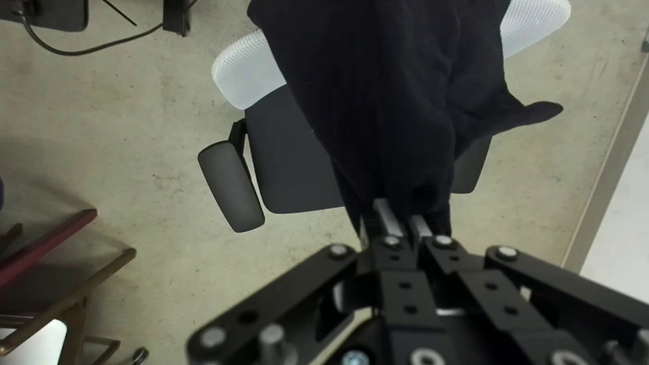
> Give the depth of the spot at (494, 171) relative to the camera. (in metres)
~1.605 m
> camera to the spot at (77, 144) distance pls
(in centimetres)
~138.0 cm
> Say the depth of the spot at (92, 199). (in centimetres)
~145.6 cm
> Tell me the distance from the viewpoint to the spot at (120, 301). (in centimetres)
~163.2 cm
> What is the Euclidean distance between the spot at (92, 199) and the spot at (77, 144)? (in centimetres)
~22.0 cm
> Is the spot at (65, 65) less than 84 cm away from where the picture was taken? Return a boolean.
False
